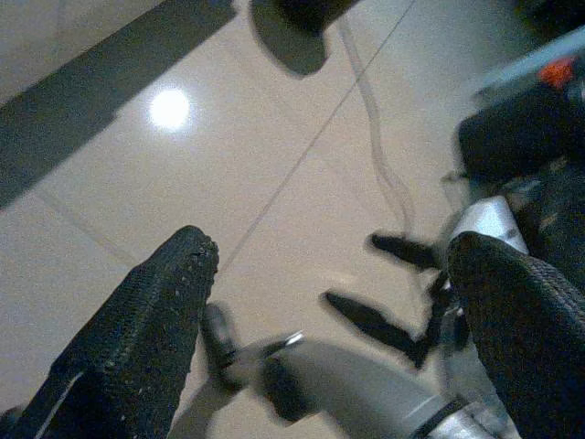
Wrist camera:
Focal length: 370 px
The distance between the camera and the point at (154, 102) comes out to 78.4 centimetres.
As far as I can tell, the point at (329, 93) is 108.9 centimetres from the camera.
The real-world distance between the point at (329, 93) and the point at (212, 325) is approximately 72.4 centimetres.
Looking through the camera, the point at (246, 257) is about 84.0 centimetres away.
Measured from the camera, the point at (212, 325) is 74.3 centimetres away.
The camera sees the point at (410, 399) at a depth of 30.9 centimetres.
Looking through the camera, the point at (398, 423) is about 29.4 centimetres away.
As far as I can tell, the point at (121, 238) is 69.4 centimetres from the camera.
